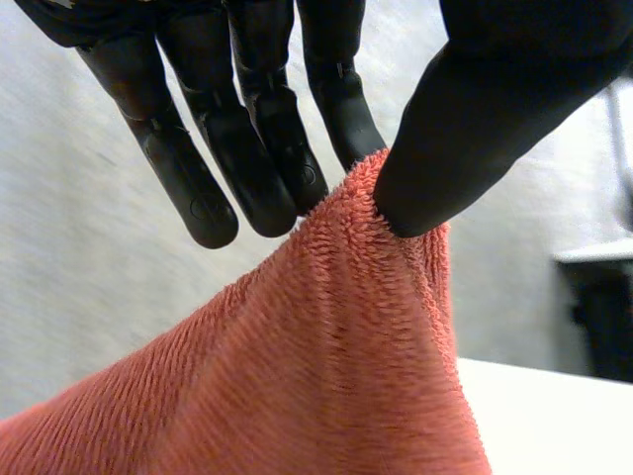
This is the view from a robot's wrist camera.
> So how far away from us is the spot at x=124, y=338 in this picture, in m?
Approximately 0.571 m.
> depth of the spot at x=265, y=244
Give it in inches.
Approximately 28.9 in.
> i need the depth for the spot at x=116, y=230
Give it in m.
Approximately 0.579 m.
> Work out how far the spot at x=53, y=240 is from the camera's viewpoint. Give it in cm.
Approximately 53.0 cm.
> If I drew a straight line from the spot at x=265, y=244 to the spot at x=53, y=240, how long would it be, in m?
Approximately 0.335 m.
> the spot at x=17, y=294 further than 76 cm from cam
No.
